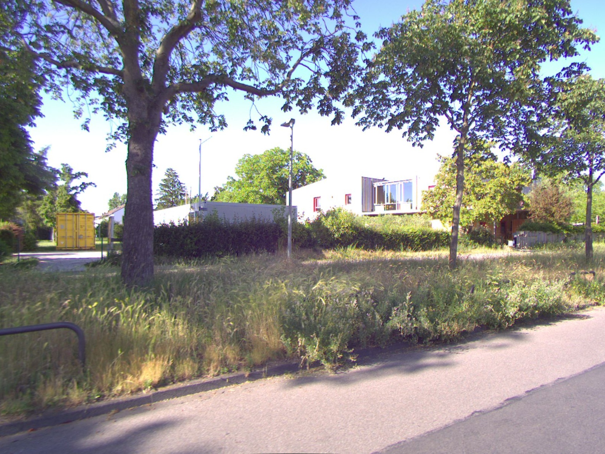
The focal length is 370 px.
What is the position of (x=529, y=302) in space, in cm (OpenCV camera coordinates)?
(416, 134, 690)

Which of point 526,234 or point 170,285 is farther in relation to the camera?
point 526,234

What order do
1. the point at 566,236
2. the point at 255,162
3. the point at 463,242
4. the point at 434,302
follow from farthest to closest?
1. the point at 255,162
2. the point at 566,236
3. the point at 463,242
4. the point at 434,302

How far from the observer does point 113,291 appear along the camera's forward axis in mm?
5610

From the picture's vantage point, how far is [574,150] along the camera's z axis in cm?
1443

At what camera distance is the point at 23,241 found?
2480cm

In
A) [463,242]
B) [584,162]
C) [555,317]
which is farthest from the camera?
[463,242]

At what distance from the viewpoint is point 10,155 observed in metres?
12.9

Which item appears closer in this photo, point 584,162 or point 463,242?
point 584,162

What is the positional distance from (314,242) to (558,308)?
1233 centimetres

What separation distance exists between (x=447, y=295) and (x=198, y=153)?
53.5ft

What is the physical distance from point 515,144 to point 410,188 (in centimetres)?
3069

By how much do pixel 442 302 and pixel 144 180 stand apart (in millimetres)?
5495

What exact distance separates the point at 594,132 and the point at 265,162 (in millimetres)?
48672

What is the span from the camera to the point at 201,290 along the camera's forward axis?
617 centimetres

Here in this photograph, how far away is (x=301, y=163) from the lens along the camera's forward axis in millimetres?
62436

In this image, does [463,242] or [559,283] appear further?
[463,242]

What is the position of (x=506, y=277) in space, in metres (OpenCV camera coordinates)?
(4.01, 0.95, 7.37)

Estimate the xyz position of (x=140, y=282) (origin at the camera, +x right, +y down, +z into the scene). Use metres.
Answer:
(-2.65, 0.87, 6.02)

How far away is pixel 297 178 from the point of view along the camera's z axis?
65.0m

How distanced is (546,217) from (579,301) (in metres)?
29.1

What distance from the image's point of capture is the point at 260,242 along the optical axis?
17240 millimetres

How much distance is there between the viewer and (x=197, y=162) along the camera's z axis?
19799mm
